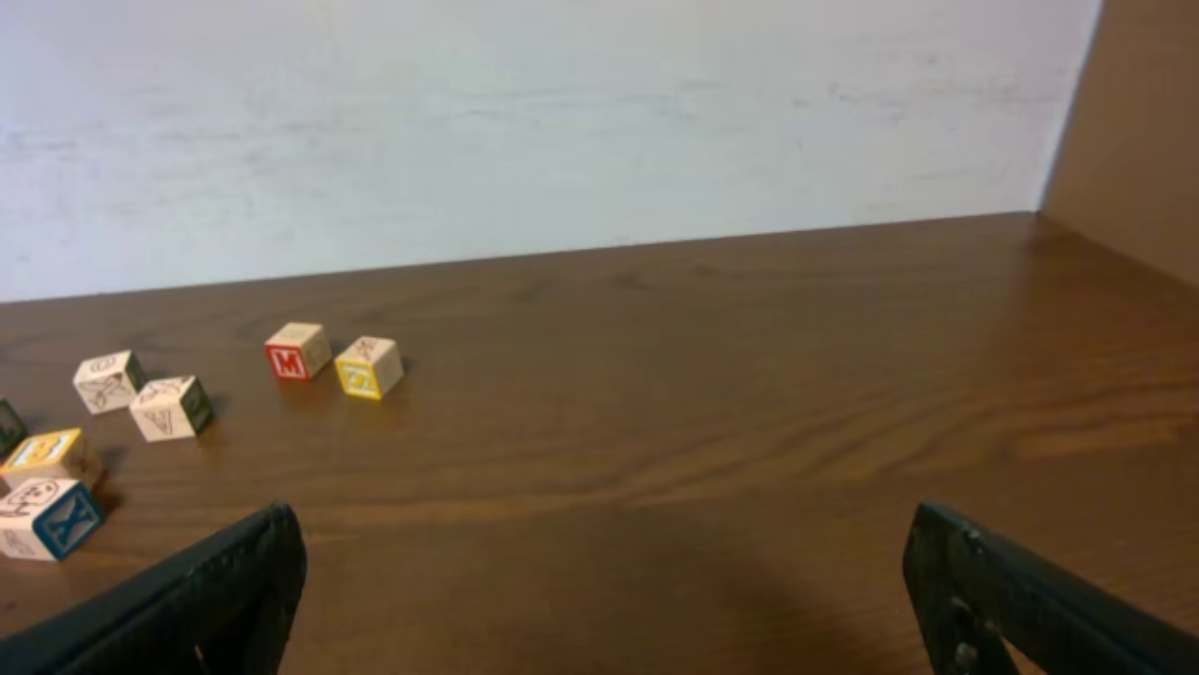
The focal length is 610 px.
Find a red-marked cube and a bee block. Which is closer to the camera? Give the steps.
Red-marked cube: pixel (296, 345), depth ≈ 42.3 cm
Bee block: pixel (169, 409), depth ≈ 37.9 cm
Compare the depths: 37.9 < 42.3
Closer: bee block
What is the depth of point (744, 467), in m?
0.340
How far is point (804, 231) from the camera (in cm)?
62.5
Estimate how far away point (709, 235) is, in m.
0.626
